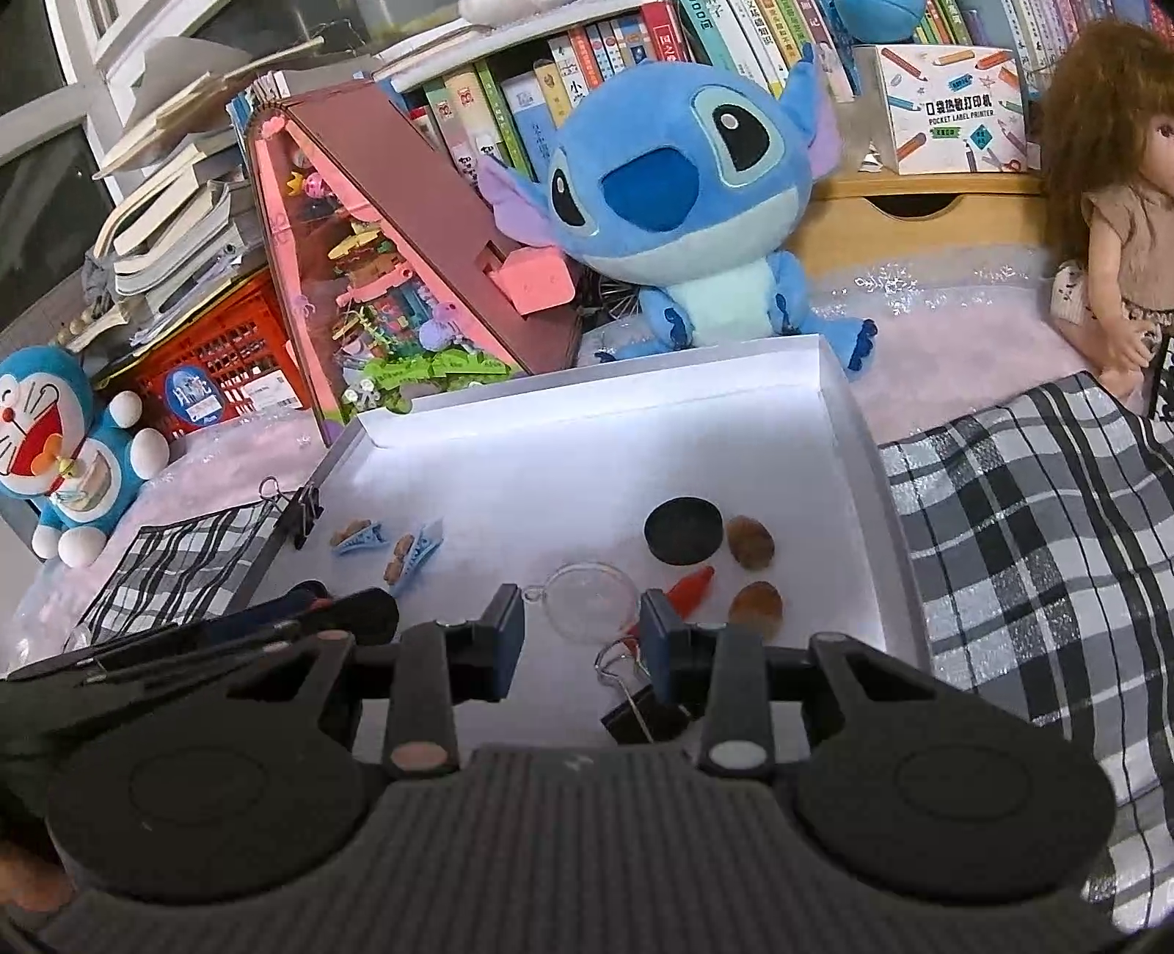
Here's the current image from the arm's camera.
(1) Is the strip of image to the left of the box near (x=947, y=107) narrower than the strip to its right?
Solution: no
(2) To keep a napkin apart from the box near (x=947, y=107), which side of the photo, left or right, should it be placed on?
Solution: left
